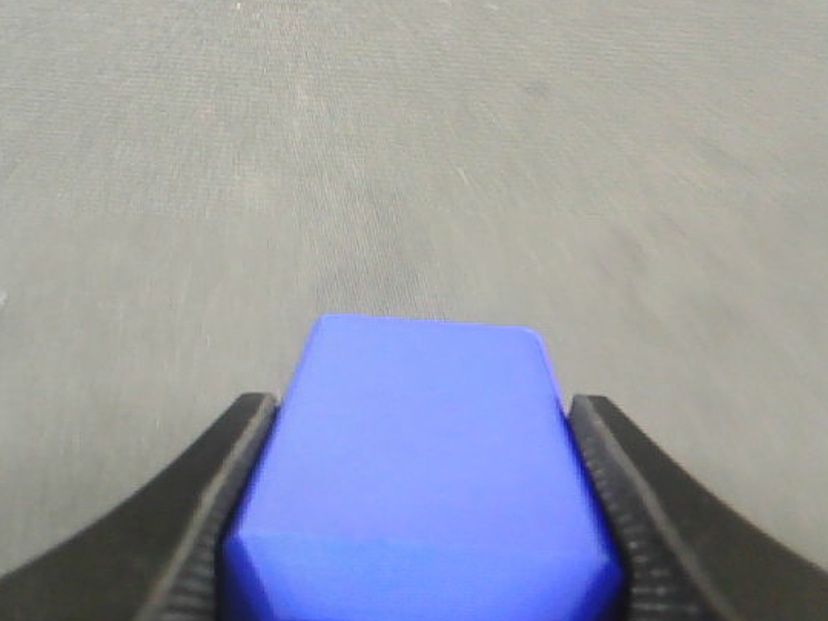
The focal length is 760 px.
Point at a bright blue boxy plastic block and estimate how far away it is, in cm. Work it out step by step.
Location: (418, 517)
Endpoints: (248, 484), (586, 484)
Size in pixels = 586 - 248 = 338 px
Actual size ≈ 4.3 cm
Depth = focal length * actual size / size in pixels = 760 * 4.3 / 338 = 9.7 cm
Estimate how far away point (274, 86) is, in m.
0.358
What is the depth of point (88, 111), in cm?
36.5
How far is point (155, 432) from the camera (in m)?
0.339
